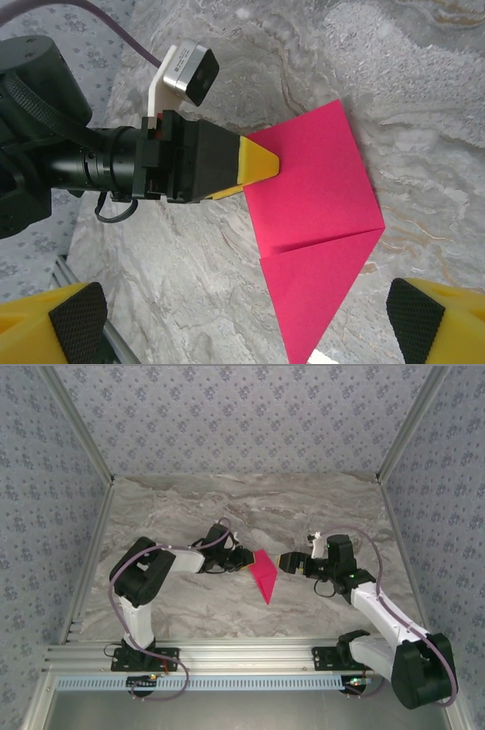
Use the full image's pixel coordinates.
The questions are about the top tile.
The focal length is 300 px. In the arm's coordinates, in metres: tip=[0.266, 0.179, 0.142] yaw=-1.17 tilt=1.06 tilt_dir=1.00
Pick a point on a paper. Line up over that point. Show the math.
Paper: at (322, 190)
Going straight down, the gripper lands at: (398, 291)
Error right in the image ≈ -0.035 m
Error up in the image ≈ 0.070 m
Image right, in the arm's axes = (cos(yaw), sin(yaw)) = (cos(-1.17), sin(-1.17)) = (0.390, -0.921)
Image up, in the arm's axes = (-sin(yaw), cos(yaw)) = (0.921, 0.390)
Move = error right * image right + error up * image up = -0.035 * (0.390, -0.921) + 0.070 * (0.921, 0.390) = (0.051, 0.060) m
Goal = tip + move = (0.266, 0.179) + (0.051, 0.060) = (0.317, 0.239) m
Distance to move = sqrt(0.051^2 + 0.060^2) = 0.079 m
Lined up before the move (within 0.02 m)? 0.079 >= 0.02, so no
